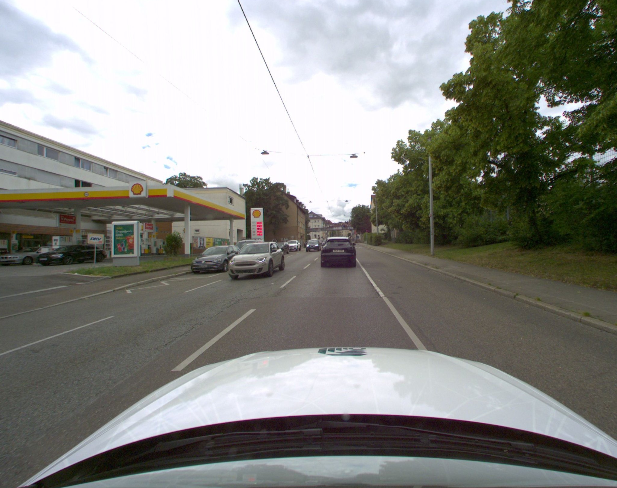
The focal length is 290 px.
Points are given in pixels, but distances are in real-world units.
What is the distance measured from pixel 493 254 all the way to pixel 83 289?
18.0 meters

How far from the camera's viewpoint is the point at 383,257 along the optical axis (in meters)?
22.7

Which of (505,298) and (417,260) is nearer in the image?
(505,298)

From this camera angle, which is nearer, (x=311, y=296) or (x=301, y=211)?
(x=311, y=296)

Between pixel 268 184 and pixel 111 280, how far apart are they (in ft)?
185

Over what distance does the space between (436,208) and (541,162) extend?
10.4m

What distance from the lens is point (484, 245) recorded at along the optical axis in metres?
19.0

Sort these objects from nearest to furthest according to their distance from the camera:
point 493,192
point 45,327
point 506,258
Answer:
point 45,327
point 506,258
point 493,192

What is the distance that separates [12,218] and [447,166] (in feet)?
120

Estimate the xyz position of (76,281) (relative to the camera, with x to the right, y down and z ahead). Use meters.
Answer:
(-9.57, 1.52, 13.34)

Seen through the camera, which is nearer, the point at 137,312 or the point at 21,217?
the point at 137,312

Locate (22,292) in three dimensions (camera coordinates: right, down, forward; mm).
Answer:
(-9682, 1600, 11166)

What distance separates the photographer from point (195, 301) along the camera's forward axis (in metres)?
8.20

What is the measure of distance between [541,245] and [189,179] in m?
64.9

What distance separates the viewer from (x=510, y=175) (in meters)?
13.0

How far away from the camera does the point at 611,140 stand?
5.58m

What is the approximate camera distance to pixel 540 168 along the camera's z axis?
39.5 feet

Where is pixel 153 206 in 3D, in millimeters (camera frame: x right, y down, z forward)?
(-13938, -3381, 28338)

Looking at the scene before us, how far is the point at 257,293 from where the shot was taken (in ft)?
28.9

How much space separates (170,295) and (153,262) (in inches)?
478

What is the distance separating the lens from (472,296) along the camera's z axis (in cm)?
714

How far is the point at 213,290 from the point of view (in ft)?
33.2

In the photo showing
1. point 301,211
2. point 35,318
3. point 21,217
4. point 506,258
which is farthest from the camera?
point 301,211
